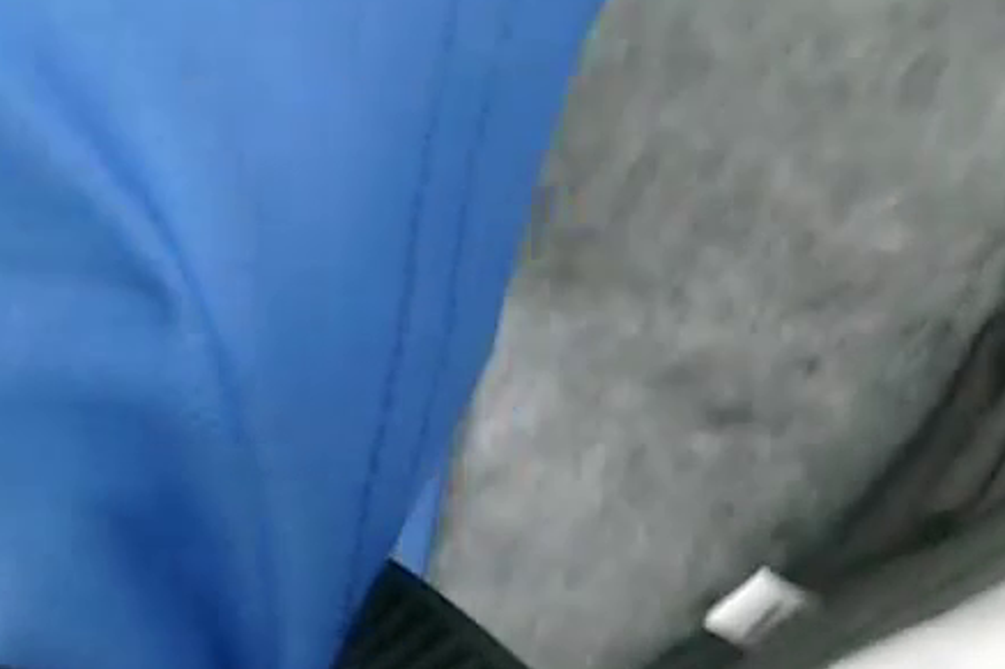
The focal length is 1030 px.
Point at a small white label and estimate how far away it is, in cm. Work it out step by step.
Pixel: (766, 601)
Endpoints: (722, 637), (790, 582)
Apparent size = sqrt((790 - 722)^2 + (637 - 582)^2) = 87 px
Actual size ≈ 1.5 cm
Distance from the camera = focal length * actual size / apparent size = 1030 * 1.5 / 87 = 17.8 cm
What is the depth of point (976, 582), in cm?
14.7
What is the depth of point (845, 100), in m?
0.15
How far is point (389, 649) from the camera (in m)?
0.11
